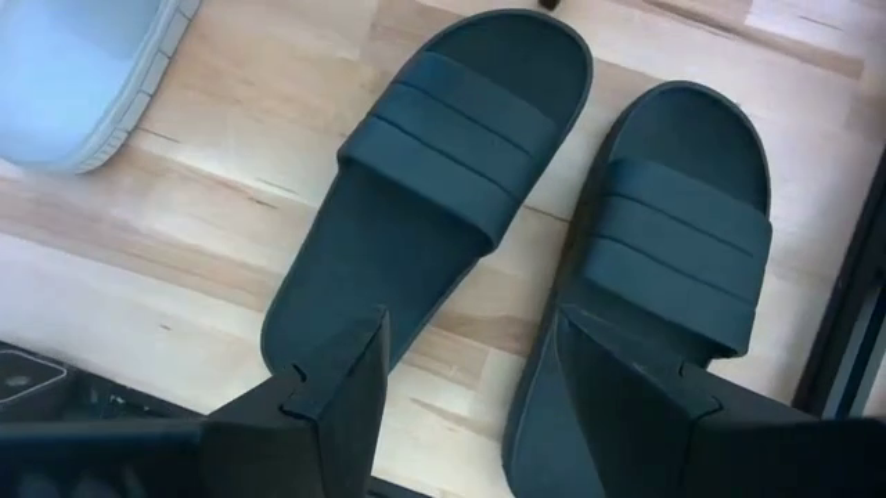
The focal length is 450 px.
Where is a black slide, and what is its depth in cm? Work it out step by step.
Location: (447, 151)
Opposite edges: (341, 149), (496, 246)
Span in the image = √((496 - 341)² + (246 - 149)²) = 183 px
Physical span ≈ 8.6 cm
Depth = focal length × physical span / span in the image = 450 × 8.6 / 183 = 21.1 cm
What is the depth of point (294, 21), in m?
0.268
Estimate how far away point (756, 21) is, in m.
0.257
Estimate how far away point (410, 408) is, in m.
0.269
